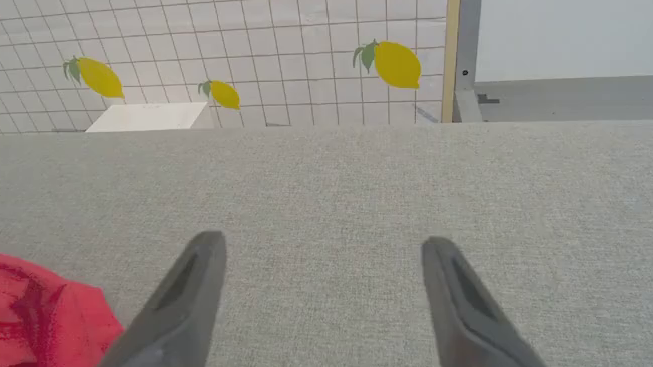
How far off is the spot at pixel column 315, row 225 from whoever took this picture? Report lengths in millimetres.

316 millimetres

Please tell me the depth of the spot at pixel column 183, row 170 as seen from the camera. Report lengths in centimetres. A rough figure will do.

39 centimetres

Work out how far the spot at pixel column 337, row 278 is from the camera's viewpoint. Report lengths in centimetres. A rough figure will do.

28 centimetres

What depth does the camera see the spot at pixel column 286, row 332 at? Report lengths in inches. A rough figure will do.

10 inches

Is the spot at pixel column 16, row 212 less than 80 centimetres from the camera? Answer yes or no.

yes

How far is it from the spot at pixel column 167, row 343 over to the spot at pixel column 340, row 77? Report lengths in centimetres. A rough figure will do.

88 centimetres

